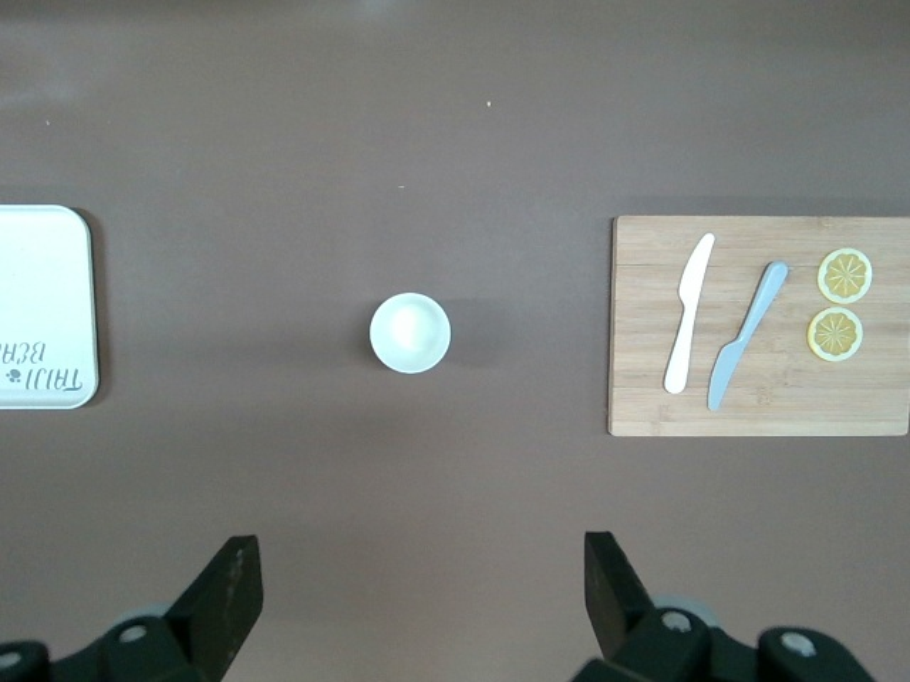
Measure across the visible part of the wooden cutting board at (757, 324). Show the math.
Physical size ≈ 23.9 cm
Opposite edges: (757, 216), (757, 436)
Size in the image = 436 - 216 = 220 px
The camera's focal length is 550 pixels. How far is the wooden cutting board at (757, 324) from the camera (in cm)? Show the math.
Depth = focal length × physical size / size in the image = 550 × 23.9 / 220 = 59.8 cm
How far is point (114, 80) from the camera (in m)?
0.580
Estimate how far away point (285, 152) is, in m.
0.587
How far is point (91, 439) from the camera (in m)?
0.613
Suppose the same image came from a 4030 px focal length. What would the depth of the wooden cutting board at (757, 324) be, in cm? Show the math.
Depth = focal length × physical size / size in the image = 4030 × 23.9 / 220 = 437.8 cm
